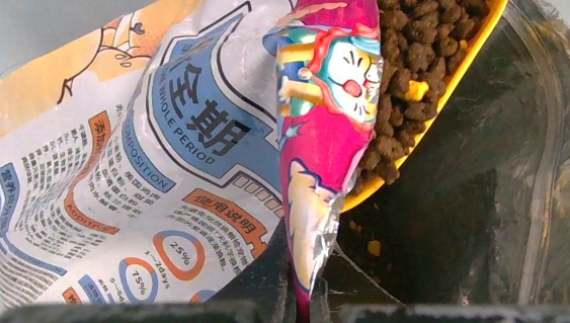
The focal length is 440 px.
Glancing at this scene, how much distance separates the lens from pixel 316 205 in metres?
0.10

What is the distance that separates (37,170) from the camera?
0.22 metres

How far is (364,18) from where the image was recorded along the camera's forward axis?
0.11 meters

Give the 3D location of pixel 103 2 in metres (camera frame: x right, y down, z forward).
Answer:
(-0.159, -0.140, 0.397)

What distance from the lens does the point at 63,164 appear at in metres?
0.21

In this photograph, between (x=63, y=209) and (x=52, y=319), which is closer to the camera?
(x=52, y=319)

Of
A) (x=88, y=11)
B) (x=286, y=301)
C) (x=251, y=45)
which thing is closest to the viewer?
(x=286, y=301)

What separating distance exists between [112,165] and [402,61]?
117 mm

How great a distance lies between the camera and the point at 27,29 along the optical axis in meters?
0.41

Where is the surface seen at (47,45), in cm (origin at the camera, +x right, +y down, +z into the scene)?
(-21.2, -10.4, 40.4)

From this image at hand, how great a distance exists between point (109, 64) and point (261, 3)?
91 millimetres

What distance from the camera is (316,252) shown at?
93mm

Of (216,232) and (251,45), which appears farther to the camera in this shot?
(216,232)

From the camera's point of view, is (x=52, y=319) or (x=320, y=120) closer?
(x=52, y=319)

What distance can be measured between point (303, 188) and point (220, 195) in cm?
7.1

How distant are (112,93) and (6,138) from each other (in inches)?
3.17

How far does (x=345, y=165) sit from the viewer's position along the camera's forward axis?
9.8 centimetres

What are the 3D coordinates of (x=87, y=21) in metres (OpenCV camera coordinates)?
(-0.174, -0.123, 0.398)

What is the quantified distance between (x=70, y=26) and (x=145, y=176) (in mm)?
298

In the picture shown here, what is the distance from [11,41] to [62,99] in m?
0.26

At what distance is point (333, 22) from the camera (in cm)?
10.8

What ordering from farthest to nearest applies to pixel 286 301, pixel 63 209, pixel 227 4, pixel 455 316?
pixel 63 209
pixel 227 4
pixel 286 301
pixel 455 316

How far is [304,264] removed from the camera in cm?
9.2
